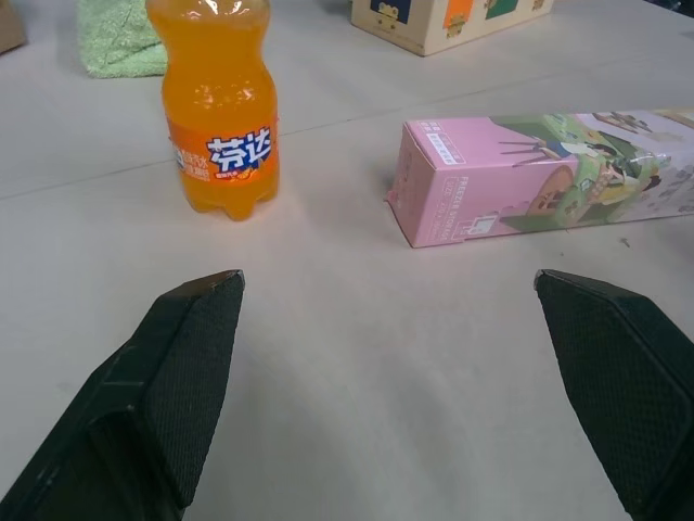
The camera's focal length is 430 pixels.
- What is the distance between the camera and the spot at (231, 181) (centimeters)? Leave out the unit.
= 21.7
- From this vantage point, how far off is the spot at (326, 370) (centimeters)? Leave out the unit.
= 18.1
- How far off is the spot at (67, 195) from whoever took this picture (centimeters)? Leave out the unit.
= 25.0
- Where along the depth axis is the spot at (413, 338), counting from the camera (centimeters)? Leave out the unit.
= 19.5
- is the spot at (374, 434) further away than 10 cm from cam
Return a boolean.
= true
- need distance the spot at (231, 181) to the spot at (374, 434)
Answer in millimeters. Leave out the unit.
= 138
